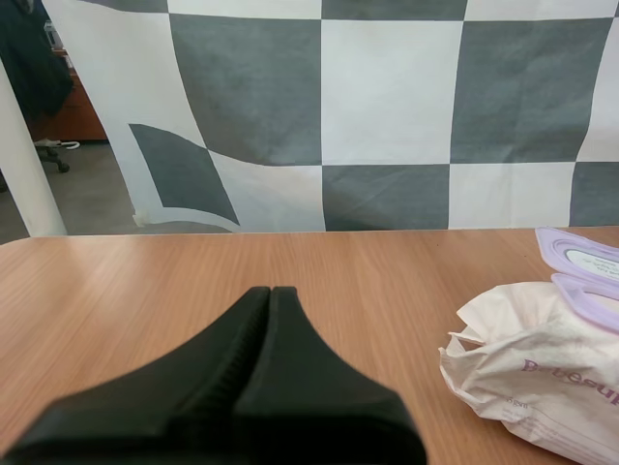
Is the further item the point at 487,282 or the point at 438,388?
the point at 487,282

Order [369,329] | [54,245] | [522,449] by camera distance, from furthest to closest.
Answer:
[54,245]
[369,329]
[522,449]

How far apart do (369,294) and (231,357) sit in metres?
0.286

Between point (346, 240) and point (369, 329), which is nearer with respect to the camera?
point (369, 329)

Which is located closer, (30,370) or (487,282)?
(30,370)

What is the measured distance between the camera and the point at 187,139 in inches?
17.26

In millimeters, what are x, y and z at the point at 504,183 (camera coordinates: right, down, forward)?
(229, -58, 456)

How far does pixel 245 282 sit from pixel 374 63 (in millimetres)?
275

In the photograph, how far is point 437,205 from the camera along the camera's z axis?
18.05 inches

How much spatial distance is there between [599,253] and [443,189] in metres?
0.193

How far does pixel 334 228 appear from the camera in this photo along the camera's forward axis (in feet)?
1.543

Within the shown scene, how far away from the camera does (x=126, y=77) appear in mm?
407

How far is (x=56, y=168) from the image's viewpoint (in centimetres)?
233.8

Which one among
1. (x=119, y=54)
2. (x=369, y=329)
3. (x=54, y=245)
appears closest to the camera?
(x=369, y=329)

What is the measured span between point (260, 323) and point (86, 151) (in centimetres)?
306.1

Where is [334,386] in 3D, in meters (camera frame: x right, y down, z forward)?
(0.003, 0.027, 0.065)

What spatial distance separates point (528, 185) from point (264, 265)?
13.12 inches

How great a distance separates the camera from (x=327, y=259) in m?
0.407

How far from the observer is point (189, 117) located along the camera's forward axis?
42.6 centimetres

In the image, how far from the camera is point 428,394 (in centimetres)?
26.0

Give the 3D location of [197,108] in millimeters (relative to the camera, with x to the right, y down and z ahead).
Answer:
(-133, -137, 420)

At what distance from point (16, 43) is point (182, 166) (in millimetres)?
2379

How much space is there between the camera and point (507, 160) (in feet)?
1.478
